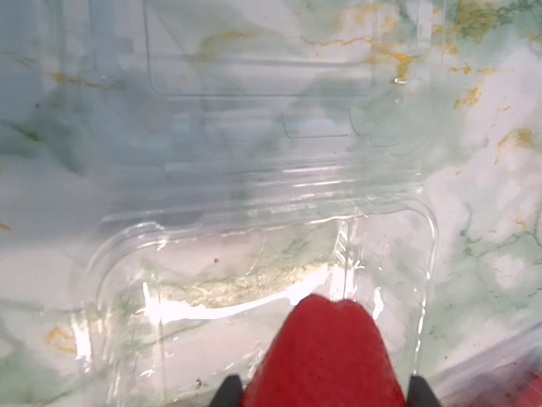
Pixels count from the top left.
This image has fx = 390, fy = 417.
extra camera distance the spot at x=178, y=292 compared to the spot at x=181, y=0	0.032 meters
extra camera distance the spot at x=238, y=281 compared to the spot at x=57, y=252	0.022 meters
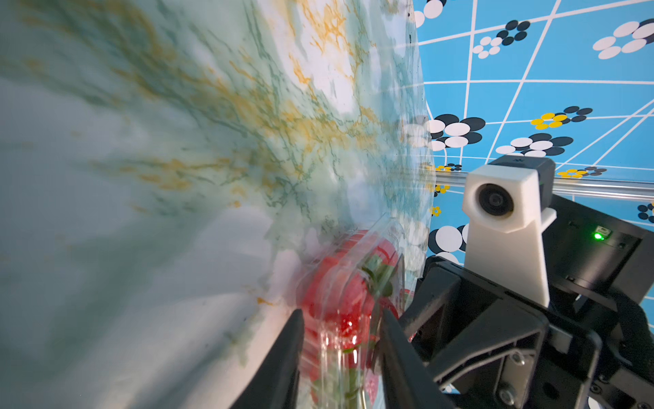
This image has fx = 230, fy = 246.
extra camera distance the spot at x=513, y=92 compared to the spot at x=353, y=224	0.240 meters
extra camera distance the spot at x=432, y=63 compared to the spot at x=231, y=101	0.320 meters
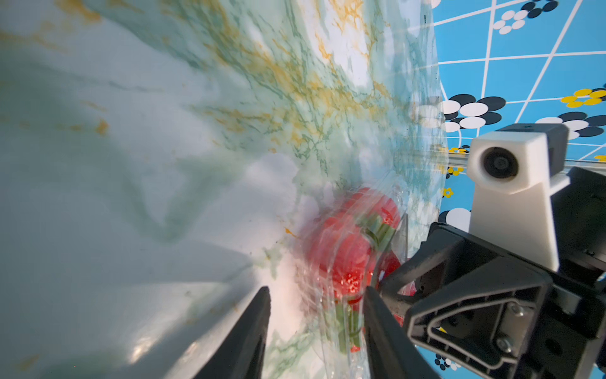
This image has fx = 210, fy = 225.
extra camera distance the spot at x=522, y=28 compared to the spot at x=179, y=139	0.252 meters
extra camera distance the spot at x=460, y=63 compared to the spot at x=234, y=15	0.327 meters
